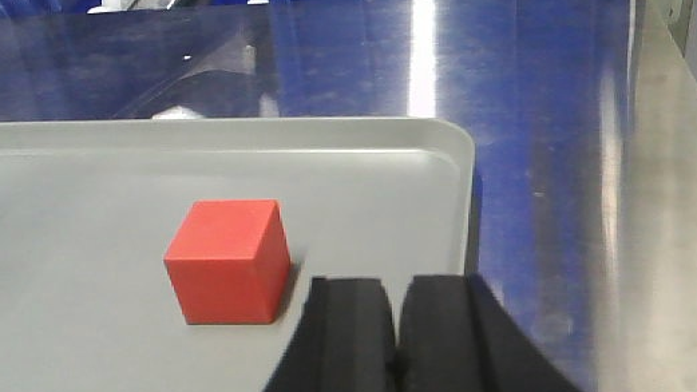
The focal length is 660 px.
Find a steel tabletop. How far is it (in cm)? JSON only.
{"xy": [597, 139], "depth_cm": 35.7}
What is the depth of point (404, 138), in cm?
35.6
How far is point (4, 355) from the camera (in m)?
0.265
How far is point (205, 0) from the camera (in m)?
0.685
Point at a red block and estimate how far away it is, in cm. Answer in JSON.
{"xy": [229, 262], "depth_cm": 24.6}
